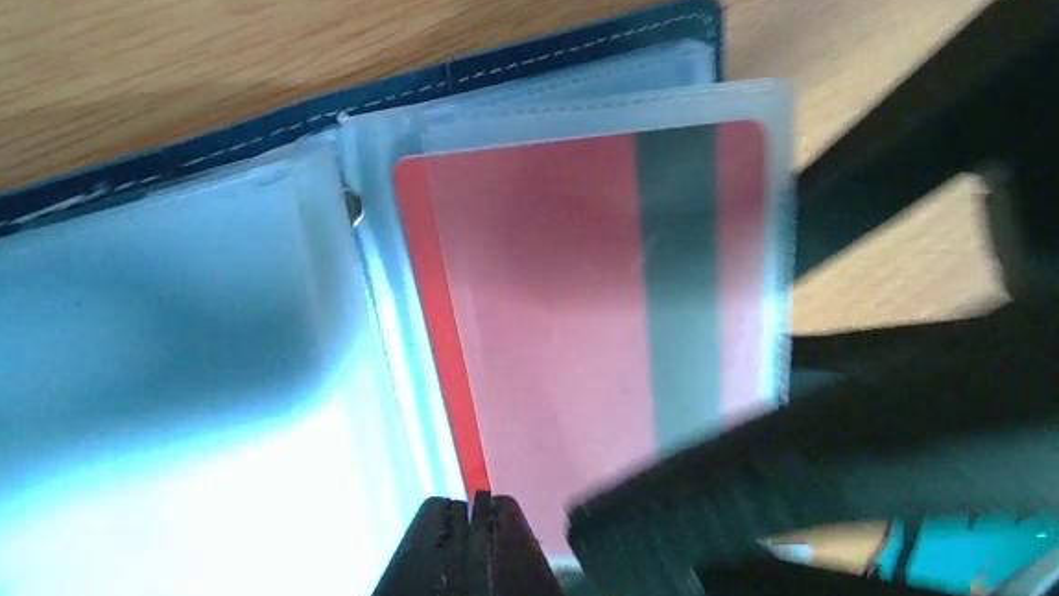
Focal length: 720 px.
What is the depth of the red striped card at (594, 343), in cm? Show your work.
Physical size ≈ 5.3 cm
Edge pixels: (435, 361), (765, 324)
Size in pixels = √((765 − 435)² + (361 − 324)²) = 332 px
Distance = focal length × physical size / size in pixels = 720 × 5.3 / 332 = 11.5 cm
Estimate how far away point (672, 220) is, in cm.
10.3
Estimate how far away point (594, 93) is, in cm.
12.6
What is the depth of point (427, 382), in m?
0.126
